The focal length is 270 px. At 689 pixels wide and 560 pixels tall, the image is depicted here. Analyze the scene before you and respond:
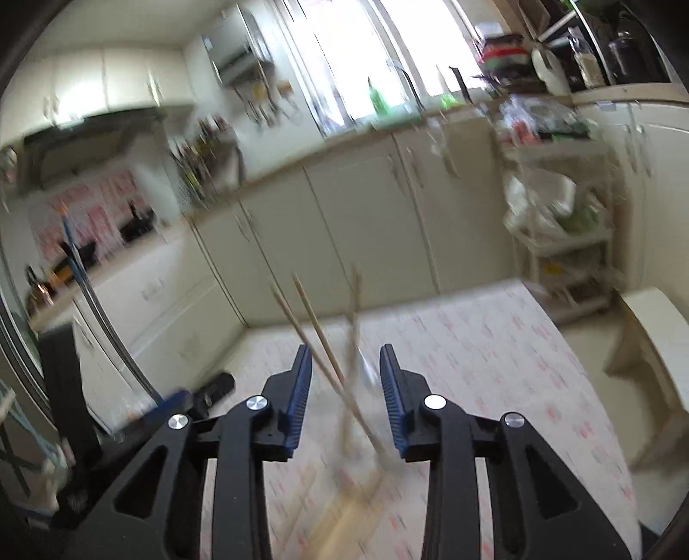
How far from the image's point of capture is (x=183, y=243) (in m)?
1.19

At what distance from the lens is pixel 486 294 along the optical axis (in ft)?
1.26

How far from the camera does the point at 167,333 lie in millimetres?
1035

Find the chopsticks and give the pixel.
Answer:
[320, 333]

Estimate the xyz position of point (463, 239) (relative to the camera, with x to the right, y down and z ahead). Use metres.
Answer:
(0.443, -0.188, 0.926)

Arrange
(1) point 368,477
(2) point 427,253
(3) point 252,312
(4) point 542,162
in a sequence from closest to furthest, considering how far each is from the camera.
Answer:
(1) point 368,477 → (4) point 542,162 → (2) point 427,253 → (3) point 252,312

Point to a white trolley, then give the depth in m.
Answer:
(560,224), 0.574 m

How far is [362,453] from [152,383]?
113.6cm

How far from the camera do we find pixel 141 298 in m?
0.94

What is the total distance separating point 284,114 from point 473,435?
1.75 m

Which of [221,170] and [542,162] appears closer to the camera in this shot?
[542,162]

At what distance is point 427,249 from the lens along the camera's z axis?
3.282 ft

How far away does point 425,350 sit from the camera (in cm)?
34.2

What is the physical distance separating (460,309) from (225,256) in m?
1.25

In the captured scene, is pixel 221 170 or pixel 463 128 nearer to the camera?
pixel 463 128

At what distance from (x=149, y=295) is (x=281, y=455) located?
1.27 metres

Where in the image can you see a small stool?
[645,336]

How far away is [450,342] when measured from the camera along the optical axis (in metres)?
0.34

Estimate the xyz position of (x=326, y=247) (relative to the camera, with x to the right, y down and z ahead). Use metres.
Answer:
(-0.084, -0.177, 1.126)

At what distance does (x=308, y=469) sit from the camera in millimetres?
235
